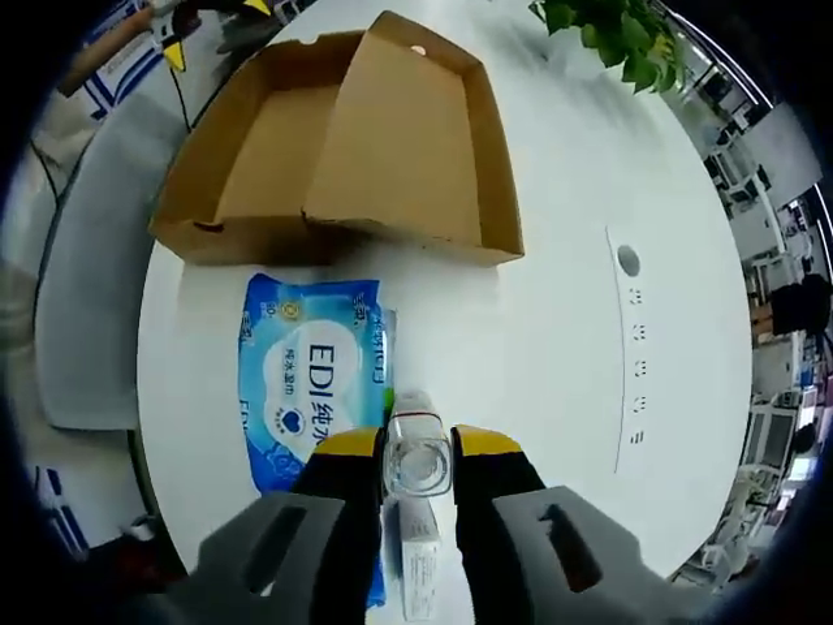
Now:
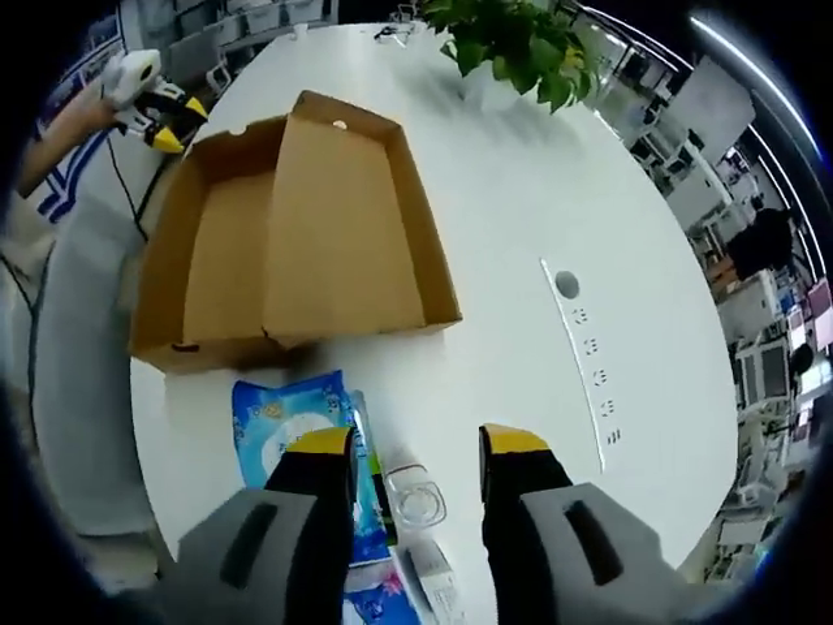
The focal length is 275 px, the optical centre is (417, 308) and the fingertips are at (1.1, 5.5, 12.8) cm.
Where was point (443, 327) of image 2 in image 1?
[499, 261]
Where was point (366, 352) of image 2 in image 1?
[410, 268]
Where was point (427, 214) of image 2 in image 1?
[501, 145]
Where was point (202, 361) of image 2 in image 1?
[226, 248]
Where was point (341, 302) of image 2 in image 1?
[396, 201]
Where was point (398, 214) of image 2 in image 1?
[470, 142]
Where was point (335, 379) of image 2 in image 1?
[369, 288]
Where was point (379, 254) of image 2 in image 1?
[444, 169]
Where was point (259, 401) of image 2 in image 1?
[276, 298]
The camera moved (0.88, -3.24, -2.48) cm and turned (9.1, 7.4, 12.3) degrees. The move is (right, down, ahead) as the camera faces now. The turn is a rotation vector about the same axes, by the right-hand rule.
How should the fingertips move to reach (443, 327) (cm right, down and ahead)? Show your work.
Match in image 1: (499, 261)
Lens distortion: too large to triangulate
Estimated depth ~ 25.8 cm
Right of the camera = (x - centre x) * depth / focal length = (443 - 417) * 25.8 / 275 = 2.4 cm
Down from the camera = (y - centre y) * depth / focal length = (327 - 308) * 25.8 / 275 = 1.8 cm
Offset = (right, down, depth) - fingertips = (2.4, 1.8, 25.8) - (1.1, 5.5, 12.8) = (1.3, -3.7, 13.0) cm
Between the fingers? no
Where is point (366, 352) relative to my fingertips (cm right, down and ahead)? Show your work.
Match in image 1: (410, 268)
Lens distortion: small
Without the rotation = (410, 268) rotated by (-9.1, -7.4, -12.3) degrees = (371, 318)
Shift in y = 318 - 352 = -34 px
Pixels from centre = 318 - 308 = 10 px
Depth = (focal length * move down - pixels from centre * move ahead) / shift = (275 * (-3.24) - 10 * (-2.48)) / (-34) = (-891 - (-24.8)) / (-34) = -866.2 / (-34) = 25.5 cm
Right of the camera ~ -4.9 cm
Down from the camera ~ 4.2 cm
Offset = (right, down, depth) - fingertips = (-4.9, 4.2, 25.5) - (1.1, 5.5, 12.8) = (-6.0, -1.3, 12.7) cm
Between the fingers? no
